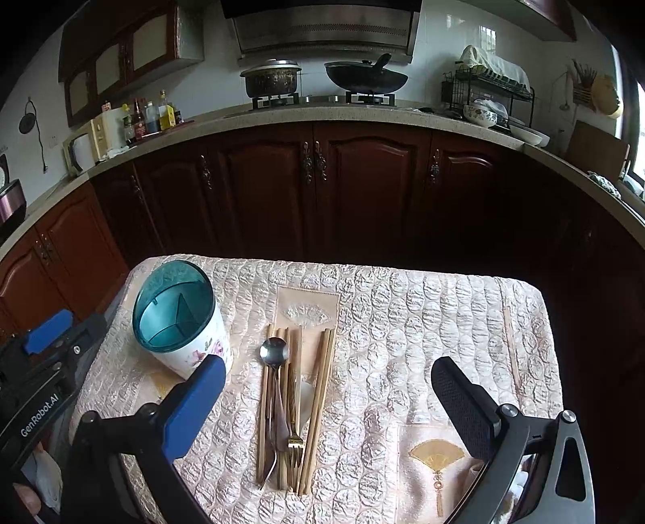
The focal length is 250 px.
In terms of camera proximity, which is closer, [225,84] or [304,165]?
[304,165]

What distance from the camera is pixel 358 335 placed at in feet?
1.19

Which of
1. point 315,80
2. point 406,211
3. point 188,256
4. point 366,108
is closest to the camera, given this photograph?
point 188,256

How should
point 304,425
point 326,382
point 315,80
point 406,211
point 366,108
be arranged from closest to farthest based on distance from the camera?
1. point 304,425
2. point 326,382
3. point 366,108
4. point 406,211
5. point 315,80

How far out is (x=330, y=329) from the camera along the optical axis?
369 millimetres

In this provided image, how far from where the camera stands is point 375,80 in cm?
67.0

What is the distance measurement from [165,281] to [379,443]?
13.63 inches

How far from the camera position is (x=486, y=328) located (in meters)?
0.34

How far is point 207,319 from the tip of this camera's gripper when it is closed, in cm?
18.2

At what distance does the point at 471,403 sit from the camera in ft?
0.23

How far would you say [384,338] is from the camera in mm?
359

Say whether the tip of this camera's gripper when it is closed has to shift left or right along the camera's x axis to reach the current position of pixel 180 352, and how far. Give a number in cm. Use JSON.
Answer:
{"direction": "left", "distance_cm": 16.2}

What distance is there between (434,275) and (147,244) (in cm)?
132.8

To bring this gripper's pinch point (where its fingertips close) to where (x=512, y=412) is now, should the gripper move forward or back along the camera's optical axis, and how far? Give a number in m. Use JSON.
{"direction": "back", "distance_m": 0.072}

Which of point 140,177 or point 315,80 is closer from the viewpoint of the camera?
point 140,177

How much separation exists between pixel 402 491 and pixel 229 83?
166.2 centimetres

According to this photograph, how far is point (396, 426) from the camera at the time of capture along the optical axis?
0.859ft

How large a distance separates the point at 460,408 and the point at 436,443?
0.23 meters

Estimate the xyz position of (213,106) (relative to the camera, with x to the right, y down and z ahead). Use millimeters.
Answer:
(-646, -1024, 1041)

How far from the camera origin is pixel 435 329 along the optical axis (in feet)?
1.16

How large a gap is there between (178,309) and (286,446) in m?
0.23

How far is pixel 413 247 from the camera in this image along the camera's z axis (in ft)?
3.23

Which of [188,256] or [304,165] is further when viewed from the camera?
[304,165]

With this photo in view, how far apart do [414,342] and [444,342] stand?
4.8 centimetres

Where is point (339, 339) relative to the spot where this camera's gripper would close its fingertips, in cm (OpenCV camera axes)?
(1.9, 4.5, 23.1)

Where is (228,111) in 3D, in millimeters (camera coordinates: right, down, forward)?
(-526, -934, 1027)

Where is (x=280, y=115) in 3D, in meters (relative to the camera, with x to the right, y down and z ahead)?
(-0.145, -0.541, 0.654)
